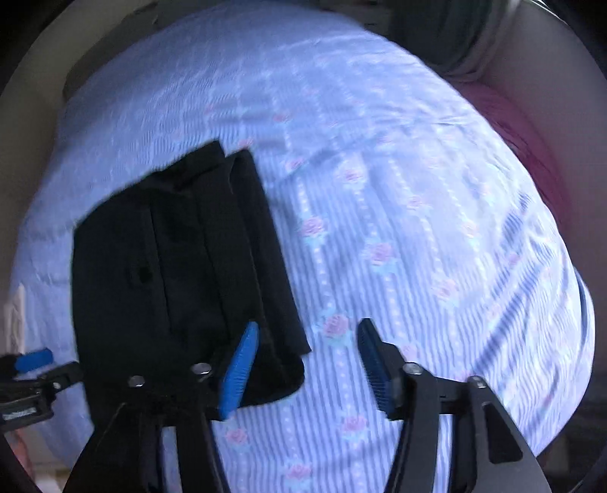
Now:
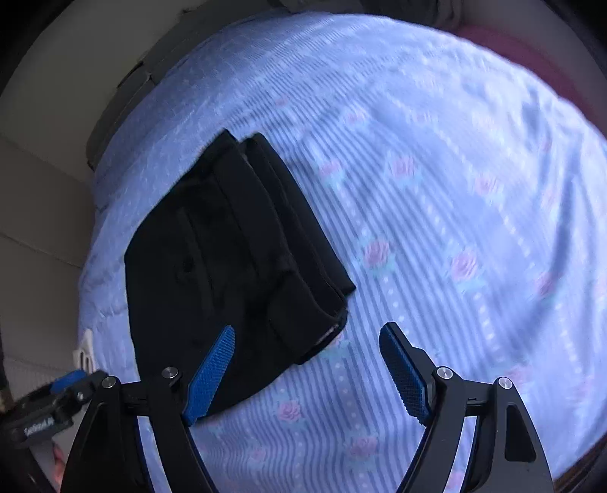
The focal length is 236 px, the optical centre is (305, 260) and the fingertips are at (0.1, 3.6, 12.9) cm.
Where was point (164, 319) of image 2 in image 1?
[112, 319]
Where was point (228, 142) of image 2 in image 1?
[216, 159]
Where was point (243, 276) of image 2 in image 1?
[207, 316]
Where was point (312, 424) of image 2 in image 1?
[256, 449]
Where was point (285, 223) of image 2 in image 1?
[258, 273]
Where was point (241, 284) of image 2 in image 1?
[204, 324]
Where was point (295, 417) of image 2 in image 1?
[242, 442]
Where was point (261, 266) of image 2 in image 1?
[229, 313]
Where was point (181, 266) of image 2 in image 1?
[136, 269]
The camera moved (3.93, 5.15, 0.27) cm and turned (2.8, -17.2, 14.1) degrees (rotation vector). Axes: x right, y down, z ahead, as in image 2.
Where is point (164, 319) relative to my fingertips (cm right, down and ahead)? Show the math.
In image 1: (112, 319)
Lens distortion: too large to triangulate
Depth by eye ≈ 24.2 cm
Right of the camera ≈ -17.0 cm
Down from the camera ≈ 7.1 cm
Offset = (right, down, depth) - fingertips = (-17.0, 7.1, 24.2) - (0.1, 3.6, 12.9) = (-17.1, 3.5, 11.3) cm
Would the fingertips close on that exact spot? no
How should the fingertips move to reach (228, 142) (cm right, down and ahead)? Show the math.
In image 1: (216, 159)
Lens distortion: too large to triangulate
Depth by eye ≈ 20.8 cm
Right of the camera ≈ -7.8 cm
Down from the camera ≈ -11.9 cm
Offset = (right, down, depth) - fingertips = (-7.8, -11.9, 20.8) - (0.1, 3.6, 12.9) = (-7.9, -15.5, 7.9) cm
Would the fingertips close on that exact spot? no
